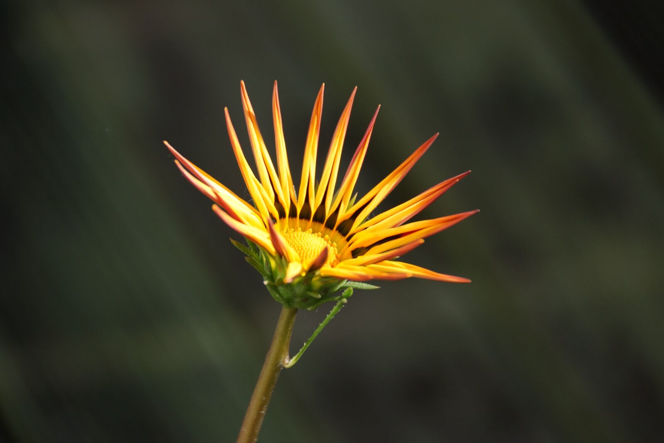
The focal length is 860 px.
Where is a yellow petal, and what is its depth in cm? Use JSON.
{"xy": [281, 152], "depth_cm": 19.1}
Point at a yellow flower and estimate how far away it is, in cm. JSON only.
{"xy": [323, 206], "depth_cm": 20.3}
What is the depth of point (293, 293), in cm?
18.3
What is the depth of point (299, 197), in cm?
19.9
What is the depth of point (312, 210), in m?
0.203
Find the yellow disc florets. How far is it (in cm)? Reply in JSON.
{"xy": [311, 245], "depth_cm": 19.9}
